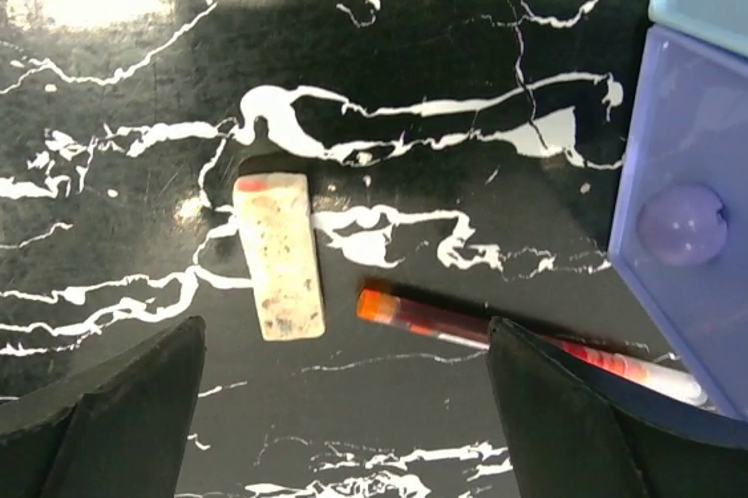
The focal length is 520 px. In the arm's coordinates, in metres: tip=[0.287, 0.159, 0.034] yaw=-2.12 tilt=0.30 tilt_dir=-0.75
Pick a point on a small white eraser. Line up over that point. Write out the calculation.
Small white eraser: at (279, 255)
Spot straight below the gripper: (337, 276)
Offset right in the picture: about -0.017 m
Offset up in the picture: about 0.015 m
Picture right, in the arm's axes = (cos(yaw), sin(yaw)) = (cos(-2.12), sin(-2.12)) = (-0.522, -0.853)
Picture up, in the arm's axes = (-sin(yaw), cos(yaw)) = (0.853, -0.522)
Move = offset right * picture right + offset up * picture up = -0.017 * (-0.522, -0.853) + 0.015 * (0.853, -0.522) = (0.022, 0.007) m
Target = tip + move = (0.287, 0.159) + (0.022, 0.007) = (0.309, 0.166) m
Length of the move = sqrt(0.022^2 + 0.007^2) = 0.023 m
Lined up to begin with (within 0.02 m)? 0.023 >= 0.02, so no
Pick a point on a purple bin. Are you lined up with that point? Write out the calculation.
Purple bin: at (702, 283)
Spot straight below the gripper: (337, 276)
Offset right in the picture: about 0.085 m
Offset up in the picture: about 0.025 m
Picture right, in the arm's axes = (cos(yaw), sin(yaw)) = (cos(-2.12), sin(-2.12)) = (-0.522, -0.853)
Picture up, in the arm's axes = (-sin(yaw), cos(yaw)) = (0.853, -0.522)
Move = offset right * picture right + offset up * picture up = 0.085 * (-0.522, -0.853) + 0.025 * (0.853, -0.522) = (-0.023, -0.086) m
Target = tip + move = (0.287, 0.159) + (-0.023, -0.086) = (0.264, 0.073) m
Length of the move = sqrt((-0.023)^2 + (-0.086)^2) = 0.089 m
Lined up (within 0.02 m)? 0.089 >= 0.02, so no
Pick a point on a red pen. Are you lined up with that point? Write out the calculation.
Red pen: at (441, 320)
Spot straight below the gripper: (337, 276)
Offset right in the picture: about 0.035 m
Offset up in the picture: about -0.016 m
Picture right, in the arm's axes = (cos(yaw), sin(yaw)) = (cos(-2.12), sin(-2.12)) = (-0.522, -0.853)
Picture up, in the arm's axes = (-sin(yaw), cos(yaw)) = (0.853, -0.522)
Move = offset right * picture right + offset up * picture up = 0.035 * (-0.522, -0.853) + (-0.016) * (0.853, -0.522) = (-0.032, -0.022) m
Target = tip + move = (0.287, 0.159) + (-0.032, -0.022) = (0.255, 0.137) m
Length of the move = sqrt((-0.032)^2 + (-0.022)^2) = 0.039 m
Lined up (within 0.02 m)? 0.039 >= 0.02, so no
